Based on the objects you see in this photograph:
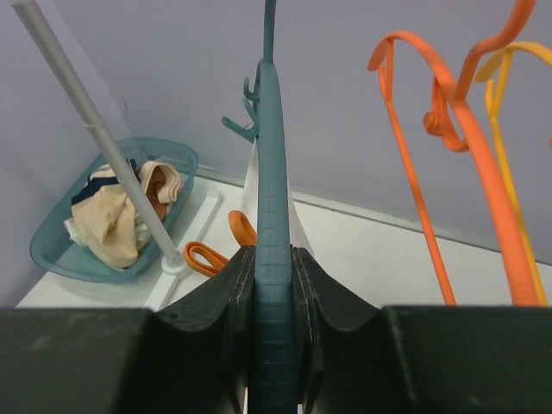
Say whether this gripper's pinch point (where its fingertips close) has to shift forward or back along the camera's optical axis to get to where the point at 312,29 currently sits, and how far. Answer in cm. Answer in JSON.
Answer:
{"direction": "forward", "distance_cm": 32.1}

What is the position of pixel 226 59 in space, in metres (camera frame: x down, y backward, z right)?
(-0.247, -0.568, -0.081)

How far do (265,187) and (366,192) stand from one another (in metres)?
0.57

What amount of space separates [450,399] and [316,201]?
0.70 metres

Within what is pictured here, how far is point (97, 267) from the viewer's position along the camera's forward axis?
0.67 metres

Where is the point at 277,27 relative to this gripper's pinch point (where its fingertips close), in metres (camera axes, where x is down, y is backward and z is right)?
(-0.278, -0.339, 0.007)

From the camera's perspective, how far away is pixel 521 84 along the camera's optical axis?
41.3cm

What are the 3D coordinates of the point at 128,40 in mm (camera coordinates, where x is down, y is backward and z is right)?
(-309, -631, -274)

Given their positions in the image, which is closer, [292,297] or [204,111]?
[292,297]

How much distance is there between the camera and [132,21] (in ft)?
1.94

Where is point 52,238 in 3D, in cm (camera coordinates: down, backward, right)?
(6.6, -68.3, -45.1)

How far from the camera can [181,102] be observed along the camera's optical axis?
27.52 inches

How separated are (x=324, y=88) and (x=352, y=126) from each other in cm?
8.0

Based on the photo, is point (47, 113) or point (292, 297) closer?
point (292, 297)

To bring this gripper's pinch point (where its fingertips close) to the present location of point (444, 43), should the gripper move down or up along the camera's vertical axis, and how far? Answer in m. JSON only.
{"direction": "up", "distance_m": 0.219}

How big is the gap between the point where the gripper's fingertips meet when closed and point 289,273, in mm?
43

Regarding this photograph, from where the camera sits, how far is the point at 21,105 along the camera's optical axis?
0.62 meters

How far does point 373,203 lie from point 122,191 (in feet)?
1.58

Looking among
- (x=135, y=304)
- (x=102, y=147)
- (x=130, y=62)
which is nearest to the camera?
(x=102, y=147)

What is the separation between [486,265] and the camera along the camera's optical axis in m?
0.58

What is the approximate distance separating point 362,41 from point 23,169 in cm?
64.9

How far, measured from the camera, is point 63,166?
71.7cm

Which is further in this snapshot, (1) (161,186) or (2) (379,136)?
(1) (161,186)

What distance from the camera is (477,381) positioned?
0.03 meters

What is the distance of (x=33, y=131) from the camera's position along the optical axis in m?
0.65

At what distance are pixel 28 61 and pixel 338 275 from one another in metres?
0.68

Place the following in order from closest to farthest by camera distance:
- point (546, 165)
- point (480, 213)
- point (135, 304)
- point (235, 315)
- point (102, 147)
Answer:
1. point (235, 315)
2. point (102, 147)
3. point (546, 165)
4. point (480, 213)
5. point (135, 304)
